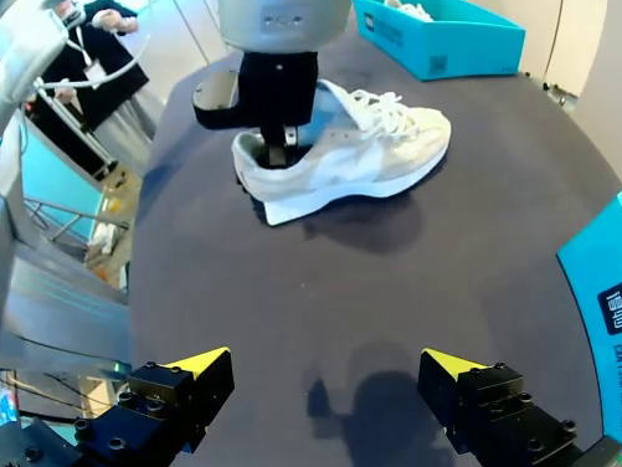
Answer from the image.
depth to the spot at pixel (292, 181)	29.0 centimeters
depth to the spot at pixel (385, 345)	24.8 centimeters
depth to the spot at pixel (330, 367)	25.2 centimeters
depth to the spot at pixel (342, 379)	24.3 centimeters
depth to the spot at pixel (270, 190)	30.2 centimeters
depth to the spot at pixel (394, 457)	18.7 centimeters
